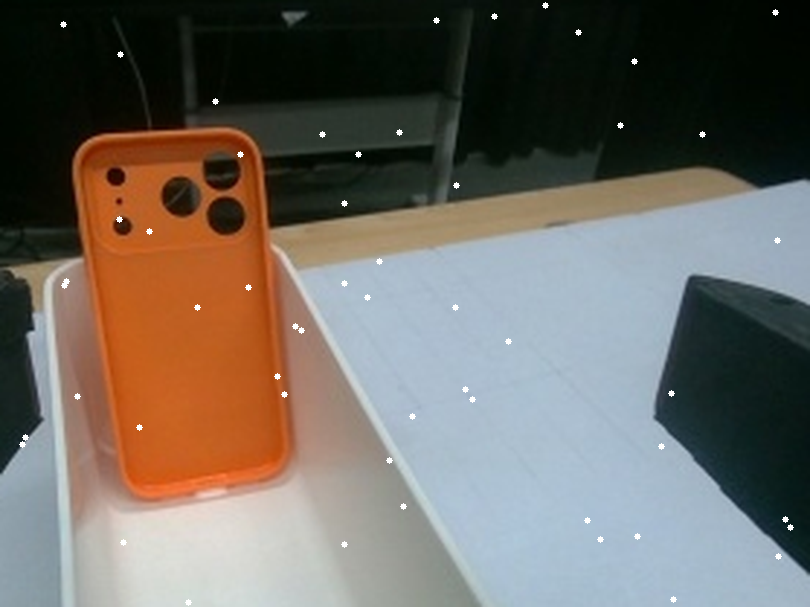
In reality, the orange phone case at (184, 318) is 8cm wide.
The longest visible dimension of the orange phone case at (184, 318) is 16cm.
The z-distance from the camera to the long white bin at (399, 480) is 18cm.
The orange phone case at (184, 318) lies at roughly 27cm from the camera.
